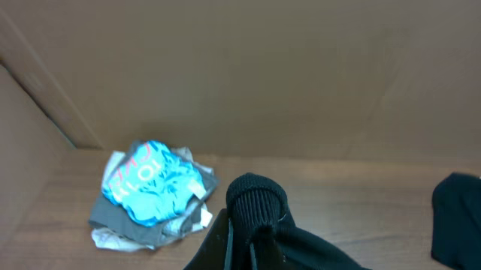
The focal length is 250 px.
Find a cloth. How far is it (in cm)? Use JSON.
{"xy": [149, 180], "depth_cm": 62.2}
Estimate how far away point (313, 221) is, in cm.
67.2
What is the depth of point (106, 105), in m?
0.659
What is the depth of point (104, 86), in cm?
61.1
